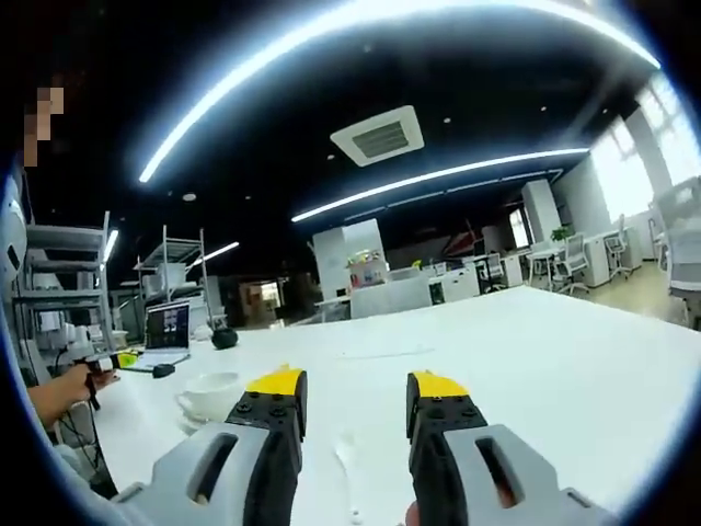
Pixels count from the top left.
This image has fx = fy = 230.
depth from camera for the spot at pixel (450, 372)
0.35 m

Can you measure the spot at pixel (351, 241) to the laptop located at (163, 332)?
3.91 m

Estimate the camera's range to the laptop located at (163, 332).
0.76 m

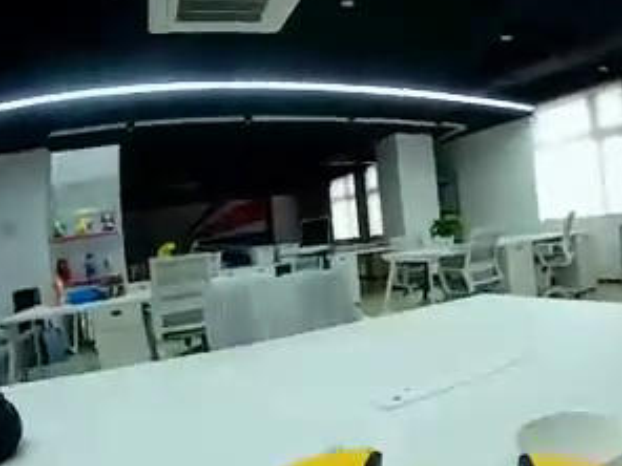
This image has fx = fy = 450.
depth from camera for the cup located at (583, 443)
0.29 m

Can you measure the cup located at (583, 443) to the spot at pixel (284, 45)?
3.59 m

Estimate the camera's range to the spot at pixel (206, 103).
4.79 m

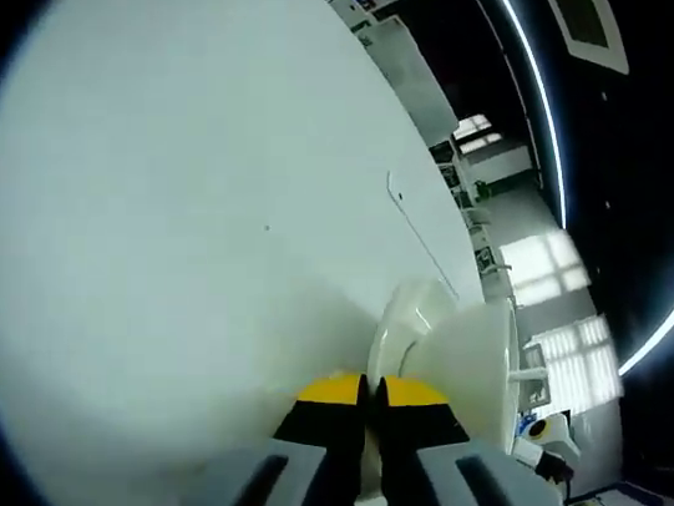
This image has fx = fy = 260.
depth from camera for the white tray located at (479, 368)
0.10 m

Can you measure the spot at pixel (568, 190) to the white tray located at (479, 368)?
5.11 m

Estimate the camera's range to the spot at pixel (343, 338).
0.16 m

